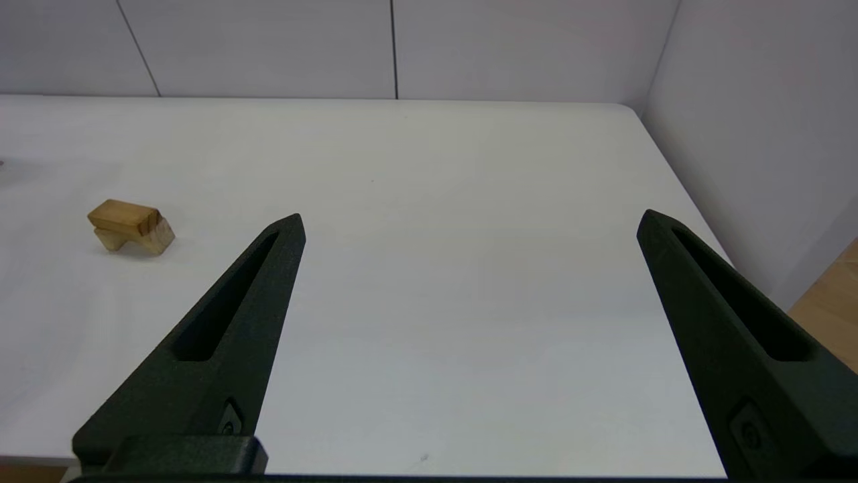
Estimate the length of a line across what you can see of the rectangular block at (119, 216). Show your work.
Physical size: about 6.2 cm
Opposite edges: (93, 211), (156, 225)
Size in pixels = sqrt((156 - 93)^2 + (225 - 211)^2) = 65 px
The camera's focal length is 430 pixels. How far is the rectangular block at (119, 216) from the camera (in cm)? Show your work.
Depth = focal length * physical size / size in pixels = 430 * 6.2 / 65 = 41.0 cm
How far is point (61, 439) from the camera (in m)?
0.296
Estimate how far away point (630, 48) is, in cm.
61.6
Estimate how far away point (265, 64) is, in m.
0.652
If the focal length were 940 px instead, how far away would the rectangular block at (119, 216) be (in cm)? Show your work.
Depth = focal length * physical size / size in pixels = 940 * 6.2 / 65 = 89.7 cm
